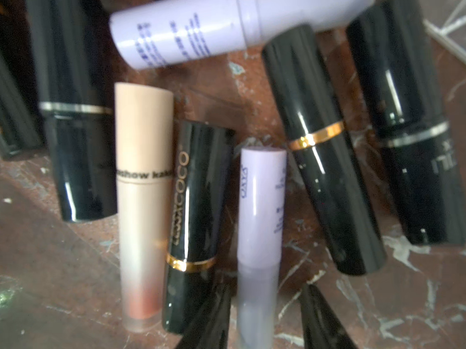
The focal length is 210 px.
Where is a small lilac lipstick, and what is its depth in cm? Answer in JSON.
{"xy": [260, 205], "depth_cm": 7.4}
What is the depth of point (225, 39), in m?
0.068
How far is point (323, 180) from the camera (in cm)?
6.9
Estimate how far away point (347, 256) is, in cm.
7.4
